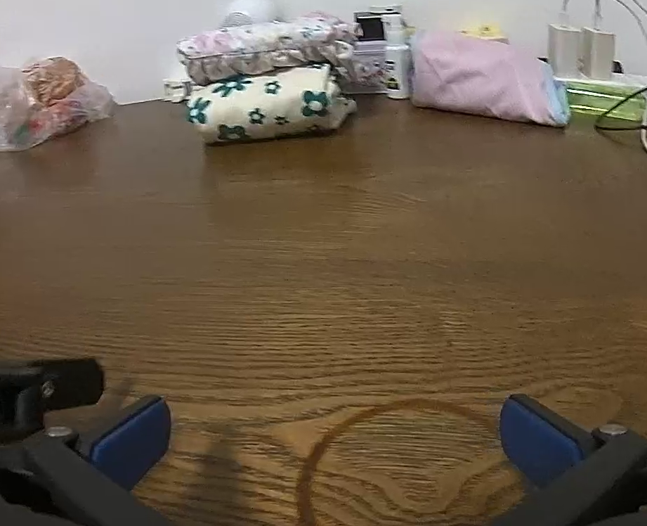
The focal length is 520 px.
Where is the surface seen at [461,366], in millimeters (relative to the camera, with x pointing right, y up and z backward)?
(55, -41, -201)

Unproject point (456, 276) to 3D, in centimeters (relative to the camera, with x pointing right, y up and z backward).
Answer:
(6.7, -0.6, -25.6)

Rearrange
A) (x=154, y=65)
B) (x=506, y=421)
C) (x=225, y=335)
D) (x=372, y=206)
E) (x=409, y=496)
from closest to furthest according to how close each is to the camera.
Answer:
(x=506, y=421) → (x=409, y=496) → (x=225, y=335) → (x=372, y=206) → (x=154, y=65)

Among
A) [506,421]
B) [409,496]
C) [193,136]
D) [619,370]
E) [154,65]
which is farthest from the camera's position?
[154,65]

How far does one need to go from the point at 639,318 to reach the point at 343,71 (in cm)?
33.1

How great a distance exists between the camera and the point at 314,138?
46.3cm

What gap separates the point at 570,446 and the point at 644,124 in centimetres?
45.7

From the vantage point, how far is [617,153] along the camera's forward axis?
0.383 meters

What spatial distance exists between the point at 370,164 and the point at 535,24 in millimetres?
363

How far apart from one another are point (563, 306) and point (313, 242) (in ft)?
0.469

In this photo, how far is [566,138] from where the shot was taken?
42.0 centimetres

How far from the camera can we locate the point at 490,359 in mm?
202

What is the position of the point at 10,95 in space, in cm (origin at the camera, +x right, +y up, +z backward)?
(-42.0, 22.4, -58.2)

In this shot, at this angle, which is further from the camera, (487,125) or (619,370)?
(487,125)

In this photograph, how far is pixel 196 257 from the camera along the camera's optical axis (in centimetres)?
29.8

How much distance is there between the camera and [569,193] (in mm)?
325

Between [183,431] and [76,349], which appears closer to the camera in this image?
[183,431]

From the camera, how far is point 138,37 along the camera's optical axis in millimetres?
687

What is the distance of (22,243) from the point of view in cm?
34.6

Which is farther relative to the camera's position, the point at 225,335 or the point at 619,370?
the point at 225,335

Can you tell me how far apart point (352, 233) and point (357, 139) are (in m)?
0.174

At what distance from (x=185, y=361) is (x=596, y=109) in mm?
463

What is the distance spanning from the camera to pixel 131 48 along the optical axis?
69.8 centimetres
